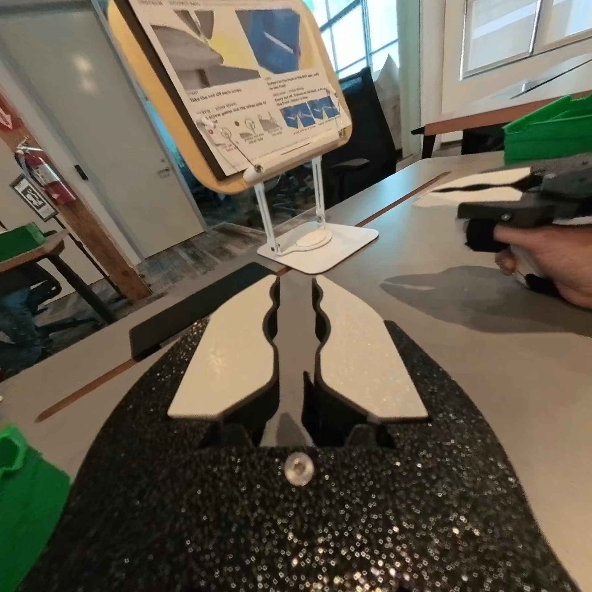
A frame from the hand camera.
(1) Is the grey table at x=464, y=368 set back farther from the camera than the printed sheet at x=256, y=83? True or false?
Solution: False
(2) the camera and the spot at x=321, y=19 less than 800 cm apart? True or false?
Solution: True
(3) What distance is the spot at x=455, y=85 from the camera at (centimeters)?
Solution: 328.2
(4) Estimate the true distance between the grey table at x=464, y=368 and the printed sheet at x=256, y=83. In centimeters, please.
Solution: 45.2
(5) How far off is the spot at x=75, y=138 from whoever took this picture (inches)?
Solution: 104.3
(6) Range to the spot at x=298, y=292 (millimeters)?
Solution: 373
